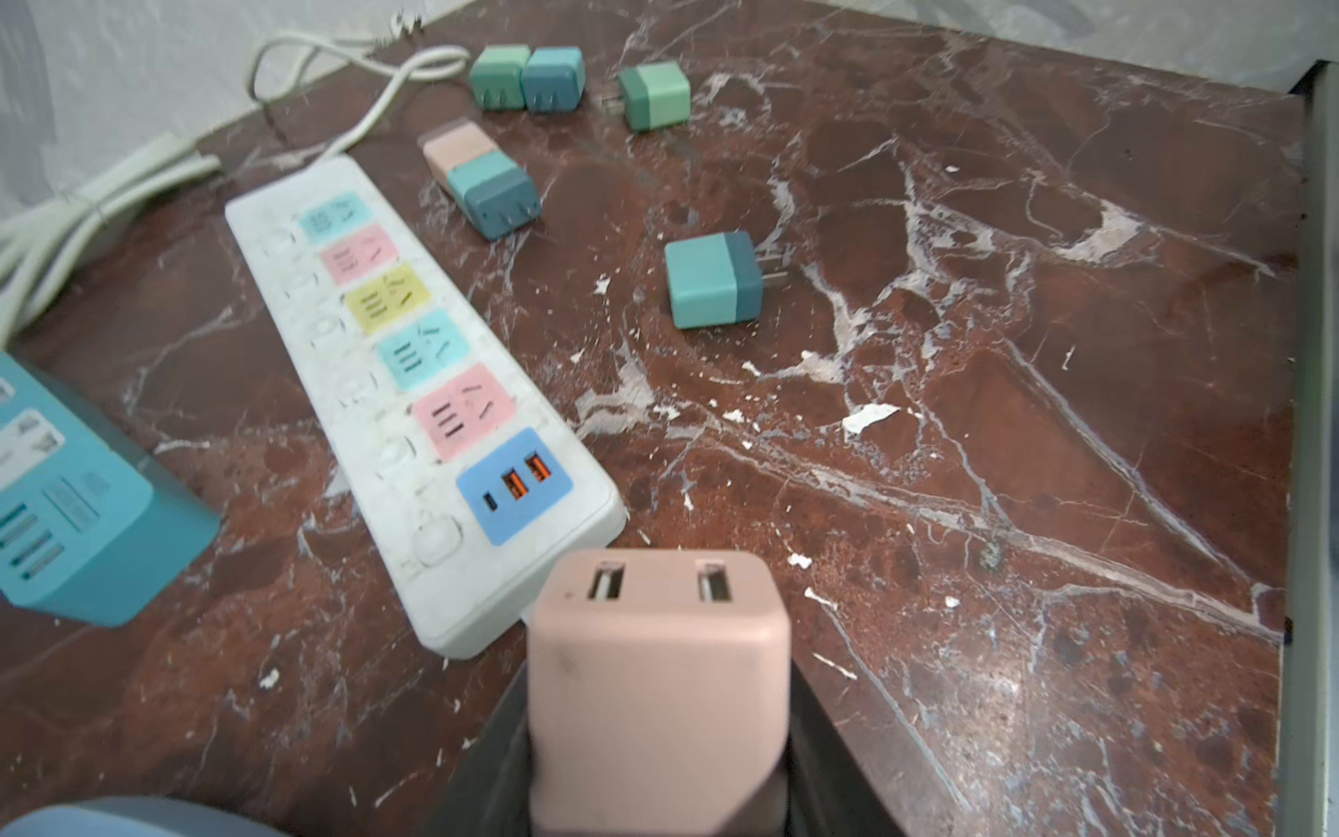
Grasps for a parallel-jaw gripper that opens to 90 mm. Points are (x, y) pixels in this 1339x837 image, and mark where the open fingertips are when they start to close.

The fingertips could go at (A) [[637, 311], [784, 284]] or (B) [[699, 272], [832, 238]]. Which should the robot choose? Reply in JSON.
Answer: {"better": "A", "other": "finger_hits_object"}

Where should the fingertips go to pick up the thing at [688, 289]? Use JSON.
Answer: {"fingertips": [[650, 300], [773, 287]]}

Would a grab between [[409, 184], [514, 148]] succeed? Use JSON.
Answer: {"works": true}

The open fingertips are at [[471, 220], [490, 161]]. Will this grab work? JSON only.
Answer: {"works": false, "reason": "too_narrow"}

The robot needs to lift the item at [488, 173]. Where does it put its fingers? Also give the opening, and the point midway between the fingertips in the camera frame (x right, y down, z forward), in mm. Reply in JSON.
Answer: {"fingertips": [[432, 220], [531, 165]], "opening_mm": 78, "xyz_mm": [-124, -141, 316]}

